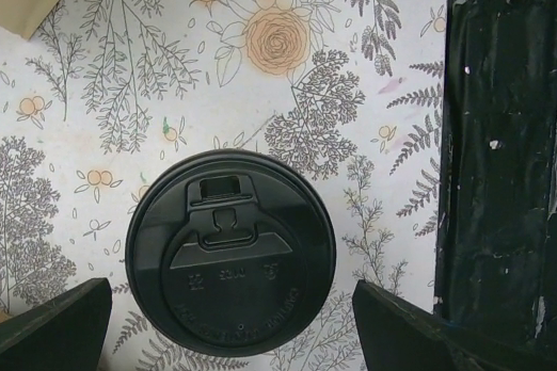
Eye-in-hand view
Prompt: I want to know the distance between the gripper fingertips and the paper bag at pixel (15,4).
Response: 8.0 in

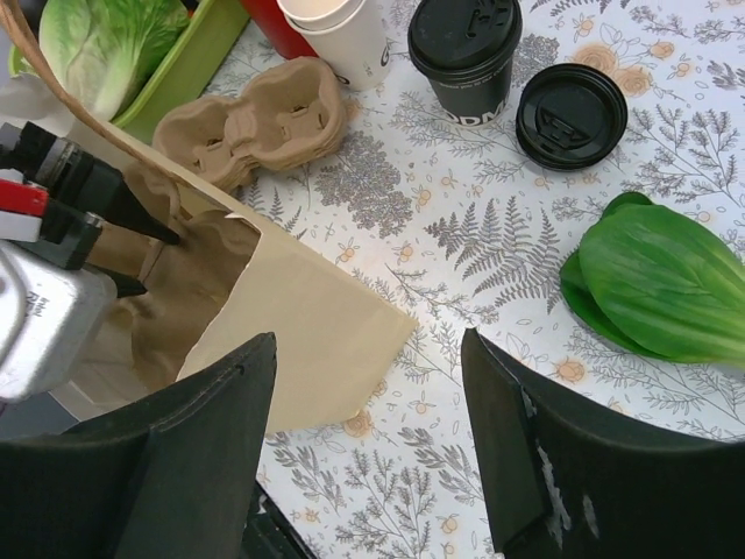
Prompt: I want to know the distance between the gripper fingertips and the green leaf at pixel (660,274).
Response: 10.5 in

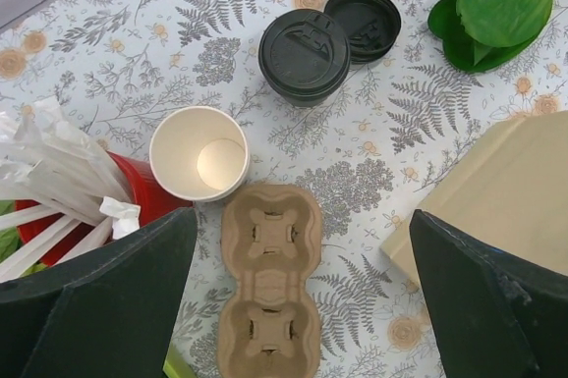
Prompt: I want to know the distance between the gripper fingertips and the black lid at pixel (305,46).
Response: 10.2 in

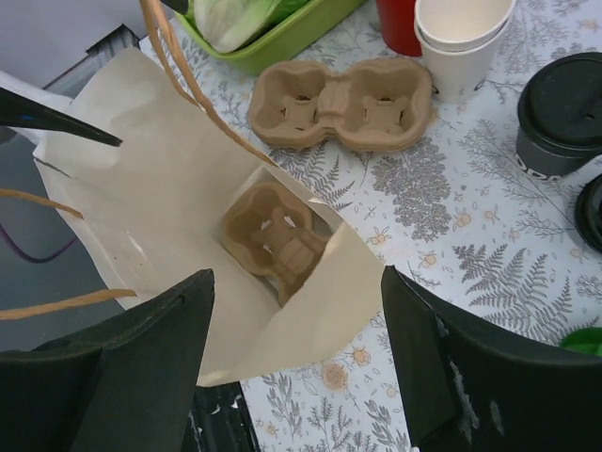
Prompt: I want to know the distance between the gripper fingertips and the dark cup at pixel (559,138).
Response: 10.8 in

